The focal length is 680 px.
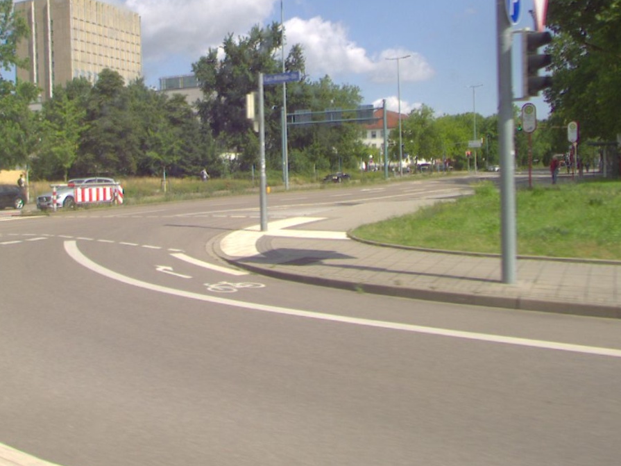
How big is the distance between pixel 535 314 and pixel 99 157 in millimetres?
61342

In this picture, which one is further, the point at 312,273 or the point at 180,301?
the point at 312,273

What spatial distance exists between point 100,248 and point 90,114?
176ft

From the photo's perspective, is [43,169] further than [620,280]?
Yes

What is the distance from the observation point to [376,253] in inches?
482

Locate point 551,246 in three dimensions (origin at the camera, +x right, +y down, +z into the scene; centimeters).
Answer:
(391, 19, 1215)

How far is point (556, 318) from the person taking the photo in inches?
318

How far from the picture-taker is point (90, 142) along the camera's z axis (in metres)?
62.8

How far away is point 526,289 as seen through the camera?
9.17 m

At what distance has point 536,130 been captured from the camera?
2995 cm

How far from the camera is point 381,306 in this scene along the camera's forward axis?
8536 mm

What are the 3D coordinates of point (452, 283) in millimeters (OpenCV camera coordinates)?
(1833, 625, 9592)

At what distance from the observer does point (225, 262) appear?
1215cm

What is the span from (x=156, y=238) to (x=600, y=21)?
1633 centimetres

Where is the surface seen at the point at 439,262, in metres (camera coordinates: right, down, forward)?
(1.99, 0.42, 11.39)

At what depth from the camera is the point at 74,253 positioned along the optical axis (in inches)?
498

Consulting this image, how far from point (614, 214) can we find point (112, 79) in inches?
2169

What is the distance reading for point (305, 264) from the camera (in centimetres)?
1129

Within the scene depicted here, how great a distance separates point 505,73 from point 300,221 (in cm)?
921

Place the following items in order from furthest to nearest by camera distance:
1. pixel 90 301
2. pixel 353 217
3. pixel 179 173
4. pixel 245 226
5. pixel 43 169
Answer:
pixel 179 173 → pixel 43 169 → pixel 353 217 → pixel 245 226 → pixel 90 301

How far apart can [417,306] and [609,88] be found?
5007 cm

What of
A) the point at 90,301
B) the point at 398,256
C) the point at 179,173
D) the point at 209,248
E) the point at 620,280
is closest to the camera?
the point at 90,301

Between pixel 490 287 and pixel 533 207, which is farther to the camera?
pixel 533 207
